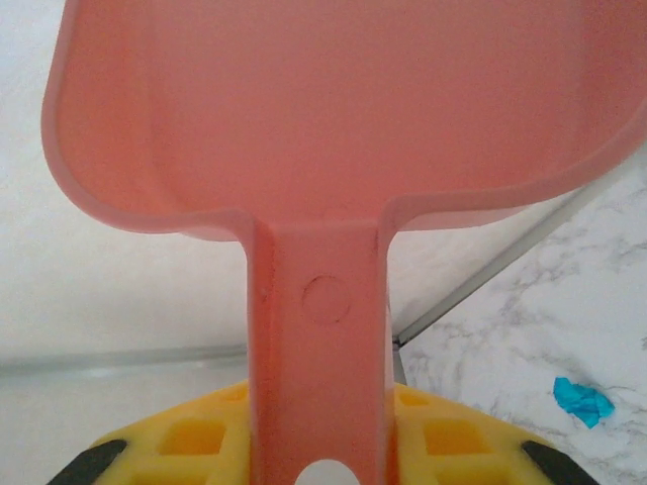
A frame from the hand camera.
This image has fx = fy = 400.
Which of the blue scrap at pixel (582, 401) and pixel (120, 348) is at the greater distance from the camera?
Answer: pixel (120, 348)
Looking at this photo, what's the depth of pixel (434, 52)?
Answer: 105 mm
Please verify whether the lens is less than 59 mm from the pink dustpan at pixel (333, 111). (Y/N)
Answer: N
